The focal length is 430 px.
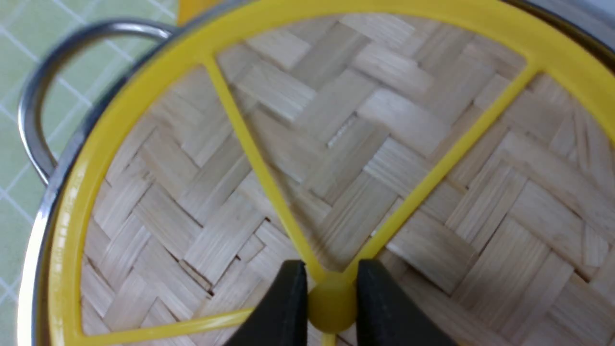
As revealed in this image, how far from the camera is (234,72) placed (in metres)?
0.166

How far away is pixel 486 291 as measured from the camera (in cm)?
12.6

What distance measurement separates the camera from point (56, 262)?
0.154 m

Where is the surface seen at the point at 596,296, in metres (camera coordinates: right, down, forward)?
(0.078, 0.032, 0.122)

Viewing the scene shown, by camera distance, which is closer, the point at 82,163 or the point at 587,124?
the point at 587,124

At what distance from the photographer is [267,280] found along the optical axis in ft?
0.446

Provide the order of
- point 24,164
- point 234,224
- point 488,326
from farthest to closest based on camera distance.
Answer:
1. point 24,164
2. point 234,224
3. point 488,326

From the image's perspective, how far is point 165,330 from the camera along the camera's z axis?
13.9 centimetres

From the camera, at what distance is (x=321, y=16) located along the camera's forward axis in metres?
0.165

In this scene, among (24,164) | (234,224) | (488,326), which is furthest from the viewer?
(24,164)

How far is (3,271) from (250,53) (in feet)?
0.794

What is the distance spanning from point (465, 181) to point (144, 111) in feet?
0.406

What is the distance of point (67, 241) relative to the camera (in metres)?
0.157

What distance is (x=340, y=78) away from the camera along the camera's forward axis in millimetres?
154

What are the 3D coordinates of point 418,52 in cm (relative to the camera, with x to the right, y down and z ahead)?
(3.5, -4.4, 15.1)

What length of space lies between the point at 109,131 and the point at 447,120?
5.05 inches

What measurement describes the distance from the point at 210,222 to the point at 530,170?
0.105 m

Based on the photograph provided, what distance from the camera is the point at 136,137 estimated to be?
6.72 inches

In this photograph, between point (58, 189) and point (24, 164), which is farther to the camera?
point (24, 164)

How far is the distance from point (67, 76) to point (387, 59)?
0.262 meters

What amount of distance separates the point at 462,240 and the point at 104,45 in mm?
291

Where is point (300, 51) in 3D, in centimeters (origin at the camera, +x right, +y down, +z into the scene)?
(-0.6, -4.8, 16.1)

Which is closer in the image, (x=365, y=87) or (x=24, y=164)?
(x=365, y=87)
